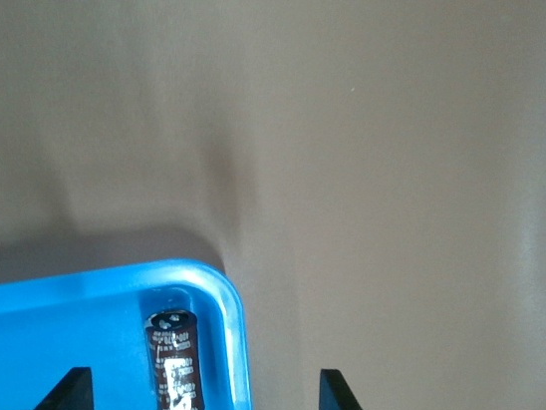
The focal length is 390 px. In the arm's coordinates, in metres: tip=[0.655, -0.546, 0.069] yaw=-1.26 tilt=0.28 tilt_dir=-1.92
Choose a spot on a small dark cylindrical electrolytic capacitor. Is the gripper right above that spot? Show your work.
Small dark cylindrical electrolytic capacitor: pixel (170, 329)
Going straight down, the gripper lands at: (192, 339)
Error right in the picture ≈ -0.011 m
Error up in the picture ≈ 0.007 m
Picture right, in the arm's axes = (cos(yaw), sin(yaw)) = (cos(-1.26), sin(-1.26)) = (0.306, -0.952)
Picture up, in the arm's axes = (-sin(yaw), cos(yaw)) = (0.952, 0.306)
Move = error right × picture right + error up × picture up = -0.011 × (0.306, -0.952) + 0.007 × (0.952, 0.306) = (0.003, 0.013) m
Target = tip + move = (0.655, -0.546) + (0.003, 0.013) = (0.658, -0.533) m
Distance to move = √(0.003² + 0.013²) = 0.013 m
Lined up (within 0.02 m)? 0.013 < 0.02, so yes
